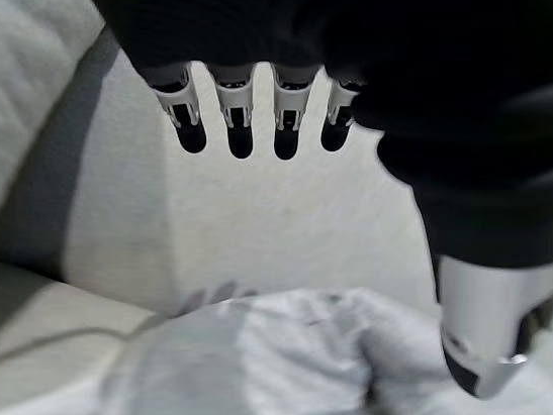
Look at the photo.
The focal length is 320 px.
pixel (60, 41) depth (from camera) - 0.203 metres
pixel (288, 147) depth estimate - 0.161 metres
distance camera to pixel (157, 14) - 0.067 metres
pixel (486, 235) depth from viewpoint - 0.068 metres
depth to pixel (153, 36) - 0.073 metres
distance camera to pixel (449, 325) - 0.087 metres
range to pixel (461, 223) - 0.072 metres
